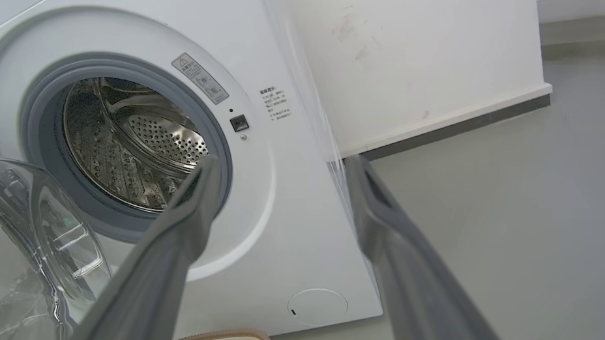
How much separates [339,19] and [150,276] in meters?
0.979

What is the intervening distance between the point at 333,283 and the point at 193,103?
40.1 centimetres

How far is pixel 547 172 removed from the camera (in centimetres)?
83.9

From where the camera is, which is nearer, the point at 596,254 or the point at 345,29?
the point at 596,254

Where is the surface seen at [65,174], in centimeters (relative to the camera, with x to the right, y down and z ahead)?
(-42.3, 1.0, 54.2)

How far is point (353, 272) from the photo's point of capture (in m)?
0.594

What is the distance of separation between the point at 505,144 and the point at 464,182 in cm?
19.8

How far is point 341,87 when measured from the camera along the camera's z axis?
3.361 ft

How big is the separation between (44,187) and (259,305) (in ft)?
1.390

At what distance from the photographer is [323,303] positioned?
63.6 centimetres

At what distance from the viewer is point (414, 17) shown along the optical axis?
918 millimetres

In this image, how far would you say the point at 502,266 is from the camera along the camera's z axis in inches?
27.01

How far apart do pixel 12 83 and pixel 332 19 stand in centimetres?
77.8

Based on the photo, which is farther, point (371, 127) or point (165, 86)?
point (371, 127)

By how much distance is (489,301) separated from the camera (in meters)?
0.636

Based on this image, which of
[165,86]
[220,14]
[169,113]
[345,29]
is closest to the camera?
[220,14]

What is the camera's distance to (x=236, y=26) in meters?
0.373

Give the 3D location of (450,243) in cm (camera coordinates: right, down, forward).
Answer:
(33.4, 16.6, 77.2)

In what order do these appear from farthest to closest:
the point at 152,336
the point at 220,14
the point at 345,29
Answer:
the point at 345,29 > the point at 220,14 > the point at 152,336

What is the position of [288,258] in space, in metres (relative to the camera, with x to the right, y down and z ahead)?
(-0.026, 0.154, 0.573)

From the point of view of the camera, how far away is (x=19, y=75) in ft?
1.398

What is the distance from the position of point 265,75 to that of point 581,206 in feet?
2.465

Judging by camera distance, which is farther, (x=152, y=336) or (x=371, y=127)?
(x=371, y=127)
